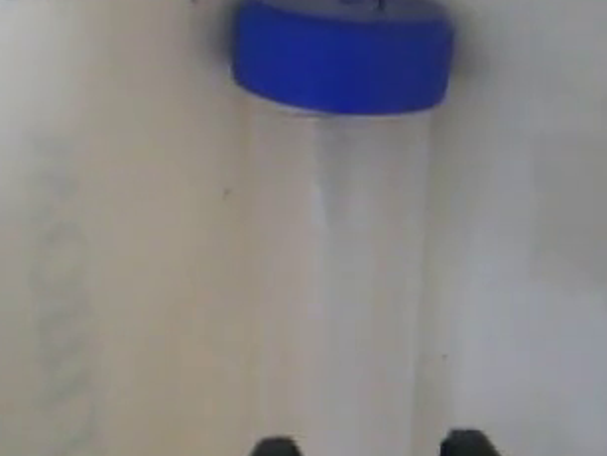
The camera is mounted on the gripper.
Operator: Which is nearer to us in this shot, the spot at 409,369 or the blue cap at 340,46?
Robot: The blue cap at 340,46.
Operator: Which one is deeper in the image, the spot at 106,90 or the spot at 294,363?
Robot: The spot at 294,363.
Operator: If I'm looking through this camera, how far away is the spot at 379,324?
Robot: Approximately 0.178 m.
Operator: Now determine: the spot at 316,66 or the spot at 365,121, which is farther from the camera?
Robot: The spot at 365,121.
